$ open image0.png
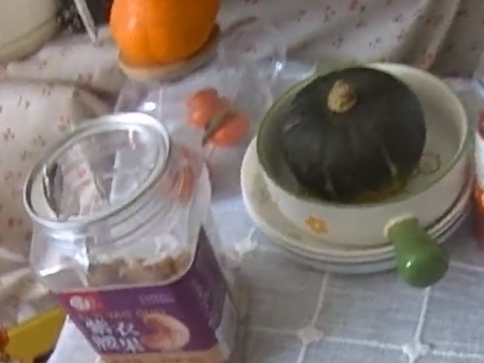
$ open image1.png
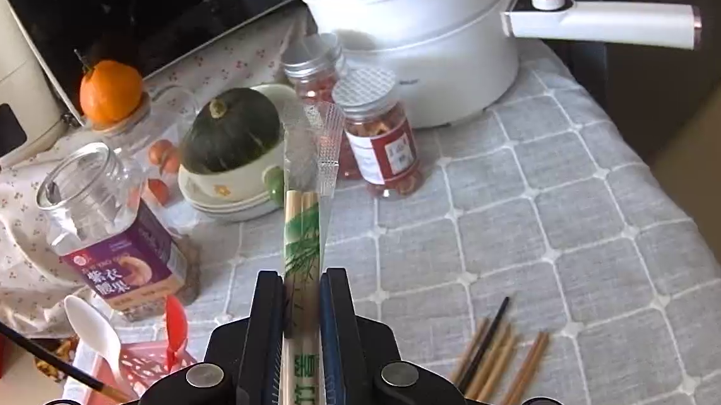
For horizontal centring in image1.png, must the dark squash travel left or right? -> right
